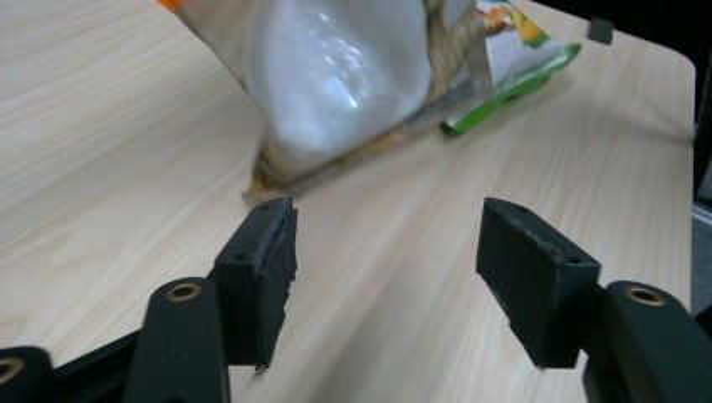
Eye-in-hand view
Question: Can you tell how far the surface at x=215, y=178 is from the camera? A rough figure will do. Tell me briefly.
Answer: Roughly 19 centimeters from the viewpoint.

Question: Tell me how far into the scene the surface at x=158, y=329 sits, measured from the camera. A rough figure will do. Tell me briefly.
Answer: Looks like 6 centimeters.

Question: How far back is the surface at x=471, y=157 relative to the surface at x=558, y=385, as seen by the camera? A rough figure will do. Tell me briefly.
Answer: by 7 centimeters

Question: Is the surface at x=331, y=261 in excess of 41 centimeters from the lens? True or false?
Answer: False

